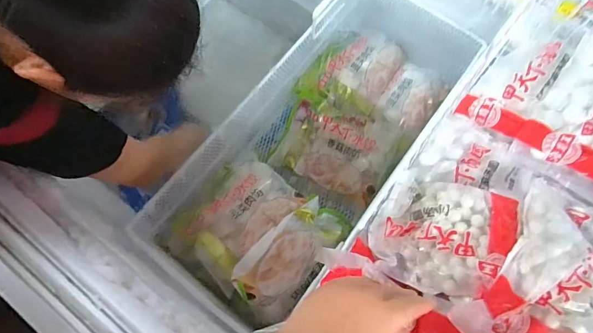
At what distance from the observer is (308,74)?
807 mm

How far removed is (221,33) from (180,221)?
0.602 metres

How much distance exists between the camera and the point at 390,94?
2.659ft

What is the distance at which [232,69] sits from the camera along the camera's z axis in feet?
3.519

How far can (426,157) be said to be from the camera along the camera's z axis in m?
0.530

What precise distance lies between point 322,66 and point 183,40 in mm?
438

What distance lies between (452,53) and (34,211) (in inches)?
28.95

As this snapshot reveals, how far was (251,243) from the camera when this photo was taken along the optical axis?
0.628m

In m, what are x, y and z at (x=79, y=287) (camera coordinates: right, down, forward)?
(-0.226, 0.125, 0.424)

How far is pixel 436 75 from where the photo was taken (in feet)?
2.619

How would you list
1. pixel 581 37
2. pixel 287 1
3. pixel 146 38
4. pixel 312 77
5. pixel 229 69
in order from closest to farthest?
pixel 146 38, pixel 581 37, pixel 312 77, pixel 287 1, pixel 229 69

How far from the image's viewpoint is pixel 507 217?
448 mm

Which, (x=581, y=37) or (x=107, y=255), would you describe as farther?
(x=581, y=37)

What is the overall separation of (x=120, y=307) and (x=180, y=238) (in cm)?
23.7

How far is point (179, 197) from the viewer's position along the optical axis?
64.5cm

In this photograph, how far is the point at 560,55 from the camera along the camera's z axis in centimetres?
55.4

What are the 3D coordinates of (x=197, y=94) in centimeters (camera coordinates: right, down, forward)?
(-27.3, -20.0, 109.5)

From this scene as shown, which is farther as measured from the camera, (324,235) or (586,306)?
(324,235)

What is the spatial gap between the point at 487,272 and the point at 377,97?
18.56 inches

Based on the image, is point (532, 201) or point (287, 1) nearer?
point (532, 201)

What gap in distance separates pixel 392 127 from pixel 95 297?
21.67 inches

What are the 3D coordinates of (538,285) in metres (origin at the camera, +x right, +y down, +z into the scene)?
(0.248, 0.122, 0.403)

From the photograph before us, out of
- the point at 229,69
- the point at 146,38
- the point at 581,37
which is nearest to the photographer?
the point at 146,38
